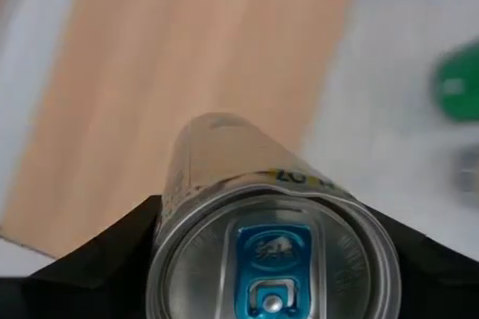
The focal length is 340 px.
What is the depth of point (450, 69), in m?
0.26
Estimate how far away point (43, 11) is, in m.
0.30
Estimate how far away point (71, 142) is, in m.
0.26
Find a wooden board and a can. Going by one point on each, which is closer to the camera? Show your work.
Wooden board: at (203, 34), depth ≈ 25.3 cm
Can: at (275, 263), depth ≈ 7.0 cm
Compare the depths: 7.0 < 25.3
Closer: can
